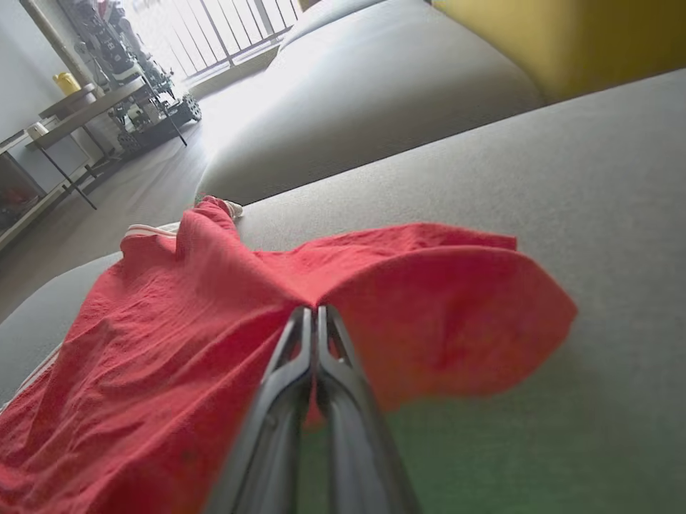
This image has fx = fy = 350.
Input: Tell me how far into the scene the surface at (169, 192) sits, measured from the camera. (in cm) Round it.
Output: The surface at (169, 192) sits about 161 cm away.
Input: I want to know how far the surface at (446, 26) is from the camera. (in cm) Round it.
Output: 70 cm, roughly.
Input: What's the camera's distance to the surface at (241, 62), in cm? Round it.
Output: About 292 cm.
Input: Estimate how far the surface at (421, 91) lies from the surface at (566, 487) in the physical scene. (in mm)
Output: 504 mm or so.
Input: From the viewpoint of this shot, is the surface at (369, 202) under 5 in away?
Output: No
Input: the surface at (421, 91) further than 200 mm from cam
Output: Yes
